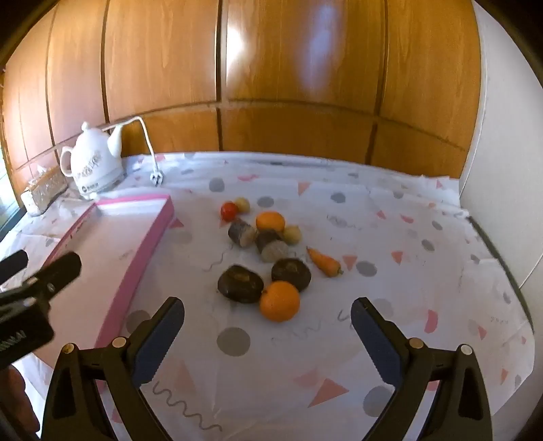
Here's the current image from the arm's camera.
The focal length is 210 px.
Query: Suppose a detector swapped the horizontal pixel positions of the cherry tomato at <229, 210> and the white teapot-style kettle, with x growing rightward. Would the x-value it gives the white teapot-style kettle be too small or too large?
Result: too large
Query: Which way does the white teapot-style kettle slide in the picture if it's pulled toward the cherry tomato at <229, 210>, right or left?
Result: right
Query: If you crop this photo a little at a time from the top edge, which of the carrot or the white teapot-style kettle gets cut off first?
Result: the white teapot-style kettle
